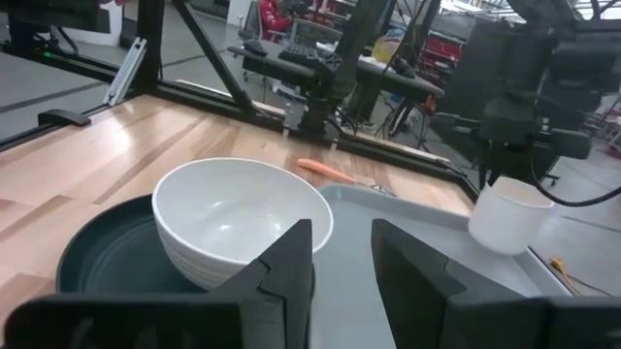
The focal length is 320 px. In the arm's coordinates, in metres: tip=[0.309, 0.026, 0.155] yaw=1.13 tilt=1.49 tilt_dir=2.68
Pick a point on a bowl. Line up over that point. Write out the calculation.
Bowl: pixel (244, 222)
Spot straight below the gripper: below the image
Gap right in the image: about -0.038 m
Gap up in the image: about 0.181 m
Image right, in the arm's axes = (cos(yaw), sin(yaw)) = (cos(1.13), sin(1.13)) = (0.427, 0.904)
Image up, in the arm's axes = (-sin(yaw), cos(yaw)) = (-0.904, 0.427)
Move = gap right * image right + gap up * image up = -0.038 * (0.427, 0.904) + 0.181 * (-0.904, 0.427) = (-0.180, 0.043) m
Goal = tip + move = (0.309, 0.026) + (-0.180, 0.043) = (0.129, 0.069) m
Distance to move = sqrt((-0.180)^2 + 0.043^2) = 0.185 m
Already lined up (within 0.02 m)? 0.185 >= 0.02, so no
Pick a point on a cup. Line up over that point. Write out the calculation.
Cup: pixel (509, 215)
Spot straight below the gripper: below the image
Gap right in the image: about 0.294 m
Gap up in the image: about 0.270 m
Image right, in the arm's axes = (cos(yaw), sin(yaw)) = (cos(1.13), sin(1.13)) = (0.427, 0.904)
Image up, in the arm's axes = (-sin(yaw), cos(yaw)) = (-0.904, 0.427)
Move = gap right * image right + gap up * image up = 0.294 * (0.427, 0.904) + 0.270 * (-0.904, 0.427) = (-0.119, 0.381) m
Goal = tip + move = (0.309, 0.026) + (-0.119, 0.381) = (0.190, 0.407) m
Distance to move = sqrt((-0.119)^2 + 0.381^2) = 0.399 m
Already lined up (within 0.02 m)? 0.399 >= 0.02, so no
